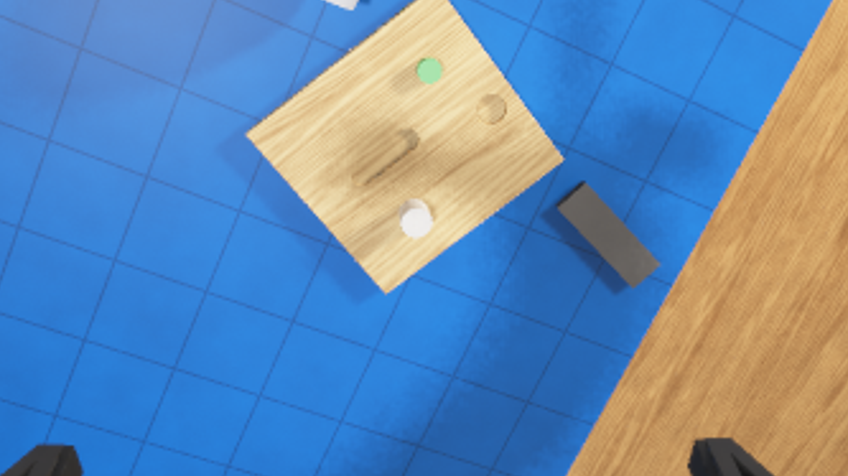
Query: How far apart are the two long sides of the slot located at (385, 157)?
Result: around 12 millimetres
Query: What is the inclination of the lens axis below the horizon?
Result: around 67 degrees
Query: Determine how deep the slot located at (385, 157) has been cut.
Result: around 4 millimetres
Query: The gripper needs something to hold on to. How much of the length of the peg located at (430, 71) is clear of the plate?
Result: around 7 millimetres
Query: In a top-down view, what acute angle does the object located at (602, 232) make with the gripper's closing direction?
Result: around 47 degrees
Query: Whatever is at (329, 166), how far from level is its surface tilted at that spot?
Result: around 0 degrees
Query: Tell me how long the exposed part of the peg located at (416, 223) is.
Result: around 16 millimetres
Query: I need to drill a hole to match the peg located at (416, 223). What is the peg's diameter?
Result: around 16 millimetres
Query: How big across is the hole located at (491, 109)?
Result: around 16 millimetres
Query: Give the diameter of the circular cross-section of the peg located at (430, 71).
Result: around 12 millimetres
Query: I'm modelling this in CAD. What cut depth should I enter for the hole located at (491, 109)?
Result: around 4 millimetres
